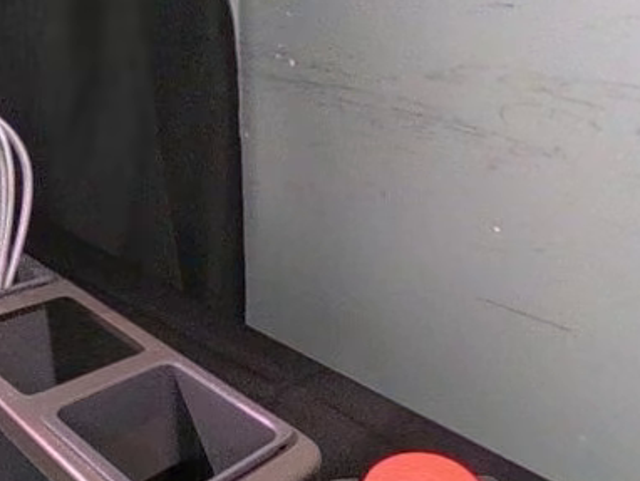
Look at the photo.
Operator: Compared with point (582, 220), is point (262, 49) closer to the camera?
(A) Yes
(B) No
Robot: (B)
Operator: How far off is point (61, 471) from whoever took this picture?
(A) 10.6 cm
(B) 19.3 cm
Robot: (B)
Operator: In this picture, how far from the camera is point (598, 475)?
(A) 28.0 cm
(B) 45.3 cm
(C) 73.4 cm
Robot: (C)
Operator: From the camera, how far is point (22, 280)?
(A) 30.2 cm
(B) 15.4 cm
(C) 59.5 cm
(D) 7.8 cm
Robot: (A)
Operator: So how far away from us is point (287, 5) in this picture?
(A) 229.6 cm
(B) 86.0 cm
(C) 140.5 cm
(D) 52.7 cm
Robot: (B)
